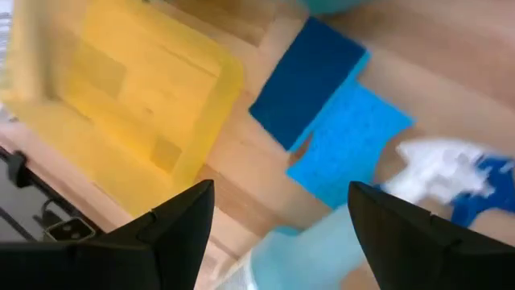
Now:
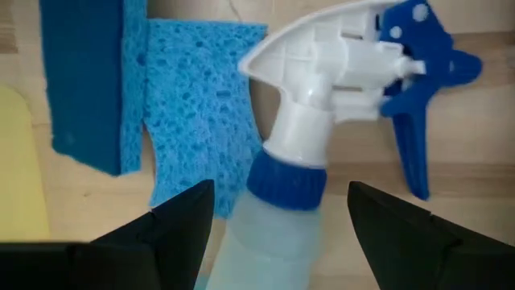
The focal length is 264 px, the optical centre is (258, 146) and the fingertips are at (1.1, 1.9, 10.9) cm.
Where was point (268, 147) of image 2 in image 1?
[388, 186]
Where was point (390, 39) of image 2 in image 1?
[483, 169]
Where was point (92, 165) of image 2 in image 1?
[272, 135]
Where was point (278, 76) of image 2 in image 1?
[415, 158]
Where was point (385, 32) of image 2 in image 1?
[482, 165]
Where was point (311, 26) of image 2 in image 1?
[446, 145]
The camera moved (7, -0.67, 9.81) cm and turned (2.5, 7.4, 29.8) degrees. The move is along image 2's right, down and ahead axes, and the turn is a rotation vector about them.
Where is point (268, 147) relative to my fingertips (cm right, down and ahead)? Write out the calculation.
Same point in image 1: (388, 186)
Lens distortion: small
Corrected for the turn = (388, 186) rotated by (-2.5, -7.4, -29.8) degrees = (355, 137)
Shift in x = 355 - 268 = 87 px
Pixels from centre = 355 - 258 = 97 px
Depth = (focal length * move right - pixels from centre * move ahead) / shift = (264 * 7 - 97 * 9.81) / 87 = (1848 - 951.57) / 87 = 896.43 / 87 = 10.3 cm
Right of the camera = (x - centre x) * depth / focal length = (268 - 258) * 10.3 / 264 = 0.4 cm
Down from the camera = (y - centre y) * depth / focal length = (147 - 146) * 10.3 / 264 = 0.0 cm
From the fingertips = (right, down, depth) - fingertips = (0.4, 0.0, 10.3) - (1.1, 1.9, 10.9) = (-0.7, -1.9, -0.6) cm
Would closing now pinch that exact spot? no
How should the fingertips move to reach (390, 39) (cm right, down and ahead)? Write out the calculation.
Same point in image 1: (483, 169)
Lens distortion: small
Corrected for the turn = (483, 169) rotated by (-2.5, -7.4, -29.8) degrees = (417, 81)
Shift in y = 81 - 39 = 42 px
Pixels from centre = 81 - 146 = -65 px
Depth = (focal length * move down - pixels from centre * move ahead) / shift = (264 * (-0.67) - (-65) * 9.81) / 42 = (-176.88 - (-637.65)) / 42 = 460.77 / 42 = 11.0 cm
Right of the camera = (x - centre x) * depth / focal length = (390 - 258) * 11.0 / 264 = 5.5 cm
Down from the camera = (y - centre y) * depth / focal length = (39 - 146) * 11.0 / 264 = -4.5 cm
From the fingertips = (right, down, depth) - fingertips = (5.5, -4.5, 11.0) - (1.1, 1.9, 10.9) = (4.4, -6.4, 0.1) cm
Would closing now pinch that exact spot? no
